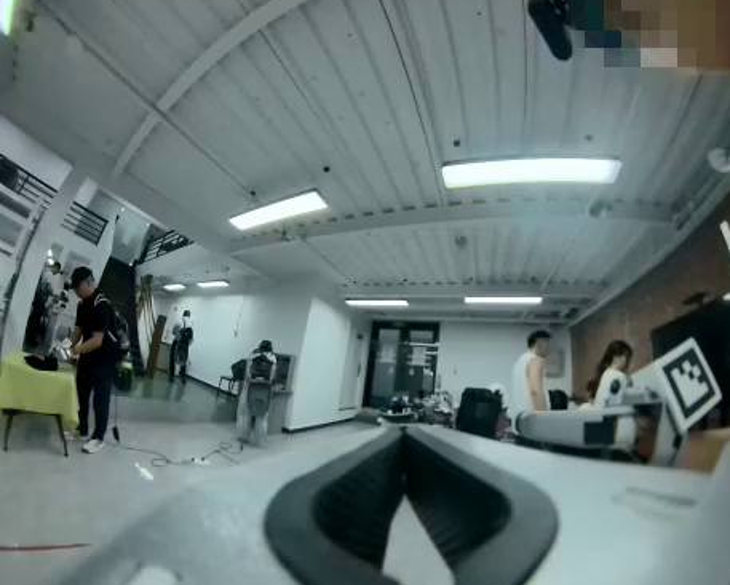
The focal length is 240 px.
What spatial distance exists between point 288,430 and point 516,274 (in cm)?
454.8

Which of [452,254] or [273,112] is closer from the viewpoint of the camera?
[273,112]

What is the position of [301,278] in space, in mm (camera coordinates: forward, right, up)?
(4631, -1235, 269)

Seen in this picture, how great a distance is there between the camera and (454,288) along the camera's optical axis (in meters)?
4.112

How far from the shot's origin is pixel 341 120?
66.85 inches

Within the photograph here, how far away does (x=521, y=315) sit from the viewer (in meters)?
4.611

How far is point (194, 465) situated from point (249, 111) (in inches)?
125.78

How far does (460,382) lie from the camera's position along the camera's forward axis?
4.835 m

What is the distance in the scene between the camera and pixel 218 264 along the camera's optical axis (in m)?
4.802

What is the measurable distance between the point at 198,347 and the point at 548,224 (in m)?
7.001

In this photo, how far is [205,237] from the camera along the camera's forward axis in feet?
11.260

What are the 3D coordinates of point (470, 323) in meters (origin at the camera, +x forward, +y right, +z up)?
(5.180, 2.425, -0.706)

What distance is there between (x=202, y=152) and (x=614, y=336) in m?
6.156

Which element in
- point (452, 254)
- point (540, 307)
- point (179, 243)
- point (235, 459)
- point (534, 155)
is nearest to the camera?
point (534, 155)

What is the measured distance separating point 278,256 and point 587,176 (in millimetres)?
4191

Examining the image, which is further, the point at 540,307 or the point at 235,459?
the point at 540,307

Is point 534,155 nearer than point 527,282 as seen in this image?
Yes

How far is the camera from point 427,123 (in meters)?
1.588

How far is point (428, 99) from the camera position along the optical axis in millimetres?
1422

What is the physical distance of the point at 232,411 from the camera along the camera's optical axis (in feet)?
11.927

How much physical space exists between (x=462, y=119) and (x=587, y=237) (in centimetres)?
223.8

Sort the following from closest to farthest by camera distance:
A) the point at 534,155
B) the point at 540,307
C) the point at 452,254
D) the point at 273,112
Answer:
the point at 534,155
the point at 273,112
the point at 452,254
the point at 540,307

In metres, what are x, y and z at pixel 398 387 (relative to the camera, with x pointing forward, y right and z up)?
(5.157, 0.740, -2.161)
